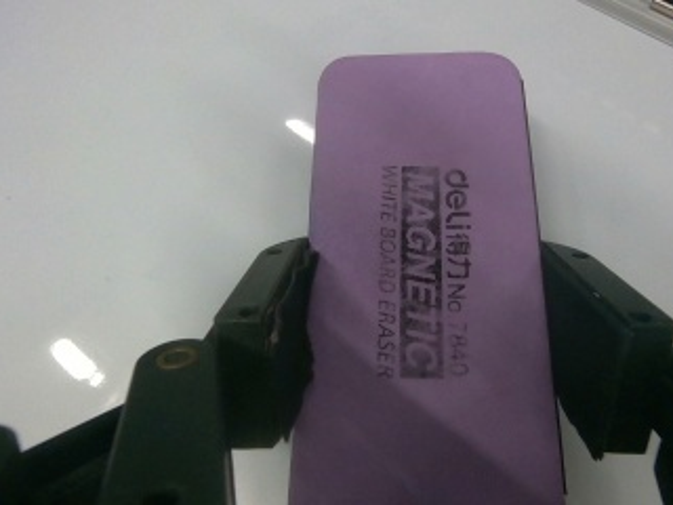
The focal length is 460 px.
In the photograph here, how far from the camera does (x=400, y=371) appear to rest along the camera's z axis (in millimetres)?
81

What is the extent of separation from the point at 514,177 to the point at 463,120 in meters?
0.016

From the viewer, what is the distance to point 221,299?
0.129 meters

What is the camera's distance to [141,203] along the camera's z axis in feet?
0.466

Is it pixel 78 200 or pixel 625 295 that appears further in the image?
pixel 78 200

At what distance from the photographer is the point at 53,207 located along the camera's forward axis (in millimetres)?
146

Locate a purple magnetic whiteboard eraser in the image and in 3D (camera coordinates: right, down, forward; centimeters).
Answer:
(425,261), at (1.7, 0.2, 8.5)

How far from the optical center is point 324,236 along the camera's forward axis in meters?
0.090

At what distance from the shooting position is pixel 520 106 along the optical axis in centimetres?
9.2

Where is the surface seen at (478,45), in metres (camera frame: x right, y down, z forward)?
(0.047, -0.068, 0.145)

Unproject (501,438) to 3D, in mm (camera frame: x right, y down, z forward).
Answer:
(28, 32, 75)

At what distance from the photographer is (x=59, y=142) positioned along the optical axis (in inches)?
6.04

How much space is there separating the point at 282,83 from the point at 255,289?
96 millimetres

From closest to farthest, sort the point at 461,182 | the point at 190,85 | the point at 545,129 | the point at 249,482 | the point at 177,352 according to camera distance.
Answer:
the point at 177,352 < the point at 461,182 < the point at 249,482 < the point at 545,129 < the point at 190,85

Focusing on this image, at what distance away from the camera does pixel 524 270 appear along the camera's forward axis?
83mm

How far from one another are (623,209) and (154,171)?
139 mm

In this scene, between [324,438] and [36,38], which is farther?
[36,38]

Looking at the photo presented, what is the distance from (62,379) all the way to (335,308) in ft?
0.284
